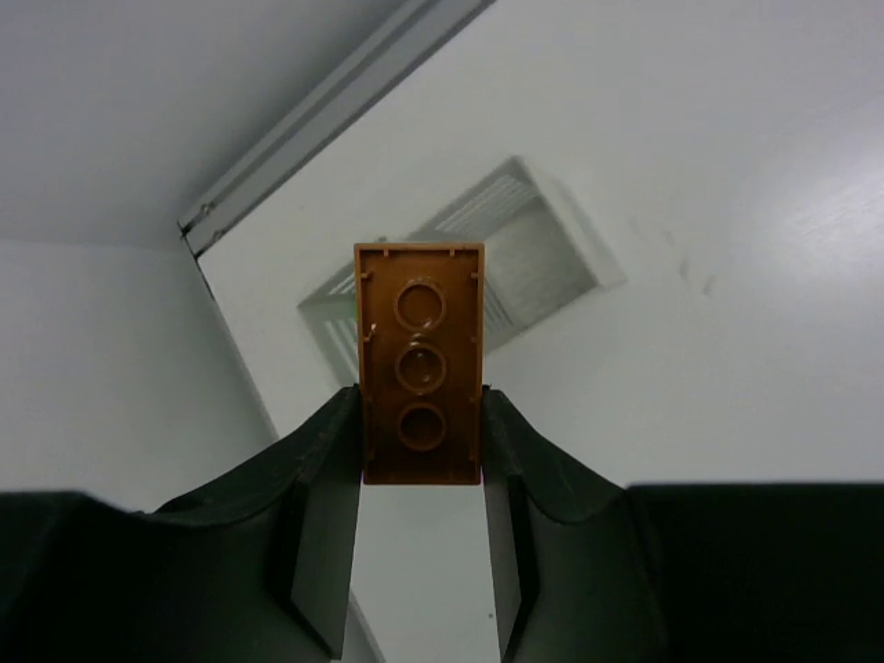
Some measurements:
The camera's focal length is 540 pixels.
The estimate for the length of the orange-brown lego at 419,290 is 0.062 m.
The real width of the orange-brown lego at 419,290 is roughly 0.030 m.
Relative to the camera, the orange-brown lego at 419,290 sits at a depth of 0.134 m.
